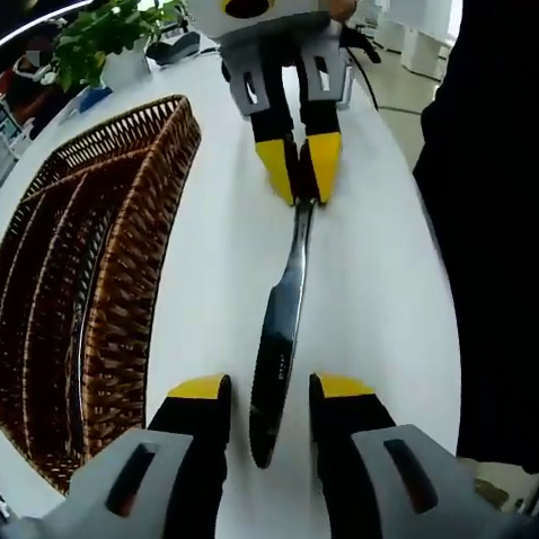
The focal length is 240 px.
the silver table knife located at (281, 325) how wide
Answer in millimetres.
20

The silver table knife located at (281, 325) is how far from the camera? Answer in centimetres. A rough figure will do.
13

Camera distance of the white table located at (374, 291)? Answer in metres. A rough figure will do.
0.13

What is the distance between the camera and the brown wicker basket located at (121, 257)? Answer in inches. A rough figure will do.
5

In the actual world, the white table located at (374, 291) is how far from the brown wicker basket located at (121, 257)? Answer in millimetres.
150

